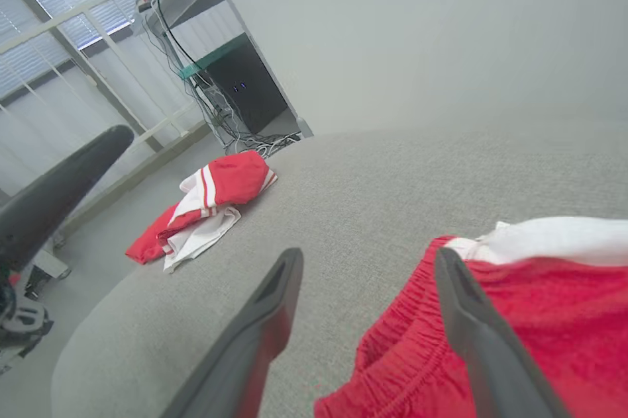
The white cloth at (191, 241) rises 1.9 centimetres from the tabletop.
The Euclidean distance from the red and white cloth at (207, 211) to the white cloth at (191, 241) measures 3.9 centimetres.
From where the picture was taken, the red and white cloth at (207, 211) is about 36.6 centimetres away.
